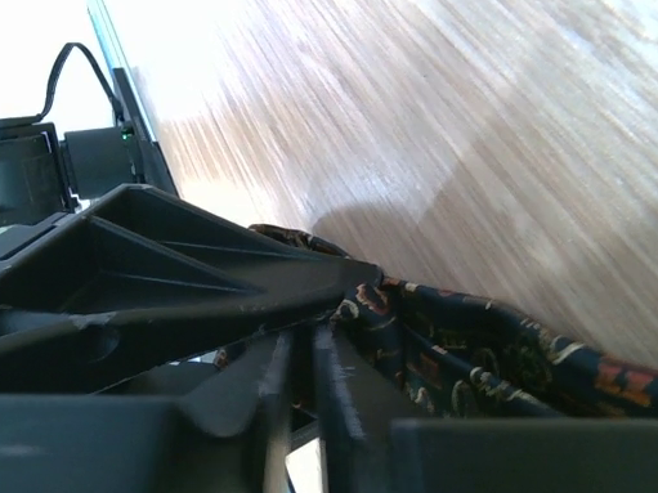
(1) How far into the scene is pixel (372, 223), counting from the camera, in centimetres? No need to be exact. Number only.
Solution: 15
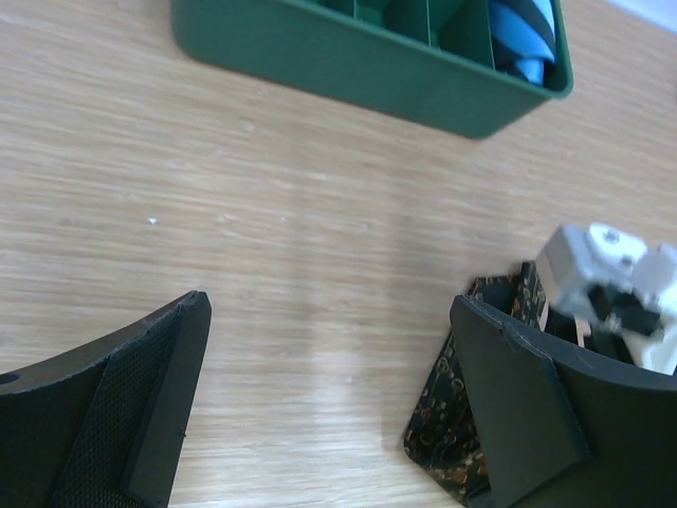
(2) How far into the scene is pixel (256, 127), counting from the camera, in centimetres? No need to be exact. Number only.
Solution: 31
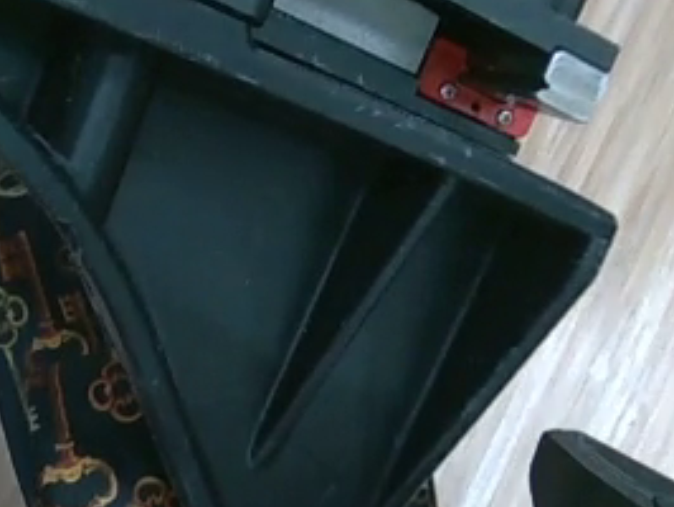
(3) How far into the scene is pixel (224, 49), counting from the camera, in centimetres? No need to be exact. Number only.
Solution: 10
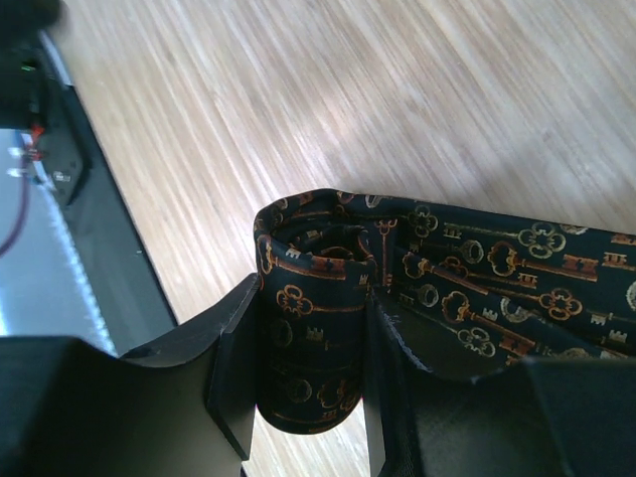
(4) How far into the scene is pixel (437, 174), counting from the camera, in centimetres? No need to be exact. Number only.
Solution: 14
